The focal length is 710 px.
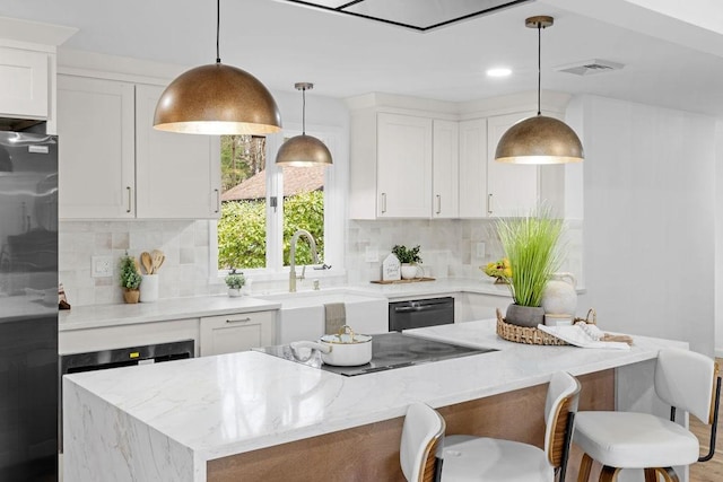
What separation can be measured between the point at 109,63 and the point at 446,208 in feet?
9.46

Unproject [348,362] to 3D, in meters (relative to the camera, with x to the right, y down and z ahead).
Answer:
(-0.05, 0.44, 2.59)

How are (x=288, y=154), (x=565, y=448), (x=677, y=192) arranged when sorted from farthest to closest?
(x=677, y=192)
(x=288, y=154)
(x=565, y=448)

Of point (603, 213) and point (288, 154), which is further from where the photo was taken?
point (603, 213)

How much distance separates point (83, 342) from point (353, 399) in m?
2.16

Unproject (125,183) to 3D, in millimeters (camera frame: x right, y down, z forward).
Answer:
(-1393, -341, 4219)

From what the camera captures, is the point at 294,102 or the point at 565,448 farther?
the point at 294,102

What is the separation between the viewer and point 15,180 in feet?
10.8

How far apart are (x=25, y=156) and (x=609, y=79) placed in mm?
3678

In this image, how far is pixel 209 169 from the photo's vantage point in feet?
14.9

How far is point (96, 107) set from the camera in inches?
161

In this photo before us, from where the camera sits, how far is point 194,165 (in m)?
4.48

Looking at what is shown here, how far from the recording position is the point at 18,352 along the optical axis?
3.29m

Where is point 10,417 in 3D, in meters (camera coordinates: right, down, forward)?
(-1.61, 0.81, 3.27)

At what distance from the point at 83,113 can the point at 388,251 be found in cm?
273

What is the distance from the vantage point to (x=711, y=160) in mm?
6781

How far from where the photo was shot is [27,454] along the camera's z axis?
333 cm

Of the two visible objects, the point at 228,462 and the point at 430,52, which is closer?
the point at 228,462

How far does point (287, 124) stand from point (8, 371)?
8.86 feet

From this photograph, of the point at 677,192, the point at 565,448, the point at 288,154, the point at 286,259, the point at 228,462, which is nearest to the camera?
the point at 228,462

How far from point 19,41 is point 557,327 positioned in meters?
2.89

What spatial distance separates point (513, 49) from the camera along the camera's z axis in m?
3.99

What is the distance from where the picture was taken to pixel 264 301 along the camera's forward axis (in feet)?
14.8
